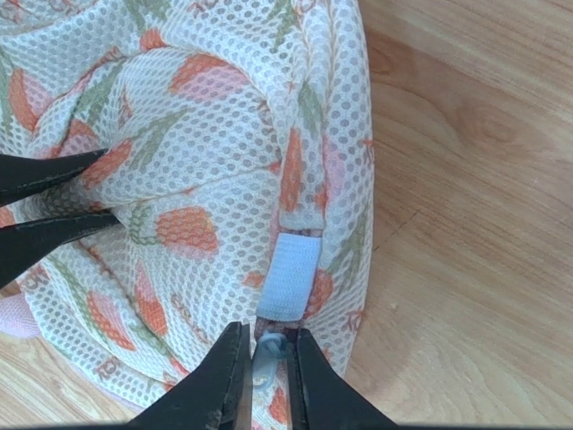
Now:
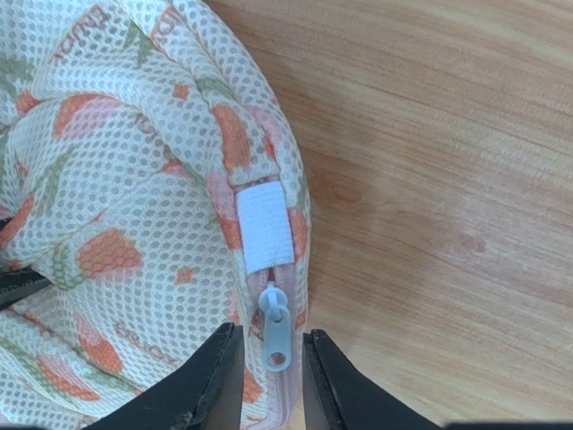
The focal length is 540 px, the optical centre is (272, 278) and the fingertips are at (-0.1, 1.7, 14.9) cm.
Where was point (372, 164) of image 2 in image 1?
[537, 101]
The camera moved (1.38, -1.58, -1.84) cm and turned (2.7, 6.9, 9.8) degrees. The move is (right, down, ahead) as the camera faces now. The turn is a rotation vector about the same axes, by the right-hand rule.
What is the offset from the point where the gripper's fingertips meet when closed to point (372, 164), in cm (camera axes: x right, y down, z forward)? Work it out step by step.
Match in image 1: (537, 101)
Lens distortion: small
Without the rotation = (537, 101) rotated by (-2.7, -6.9, -9.8) degrees = (428, 102)
Parallax in y = 102 − 164 = -62 px
Pixels from centre = 102 − 278 = -176 px
Depth = (focal length × move down − pixels from centre × move ahead) ÷ parallax = (540 × (-1.58) − (-176) × (-1.84)) ÷ (-62) = (-853.2 − 323.84) ÷ (-62) = -1177.04 ÷ (-62) = 19.0 cm
Right of the camera = (x − centre x) × depth ÷ focal length = (372 − 272) × 19.0 ÷ 540 = 3.5 cm
Down from the camera = (y − centre y) × depth ÷ focal length = (164 − 278) × 19.0 ÷ 540 = -4.0 cm
Offset = (right, down, depth) − fingertips = (3.5, -4.0, 19.0) − (-0.1, 1.7, 14.9) = (3.6, -5.7, 4.1) cm
Between the fingers? no
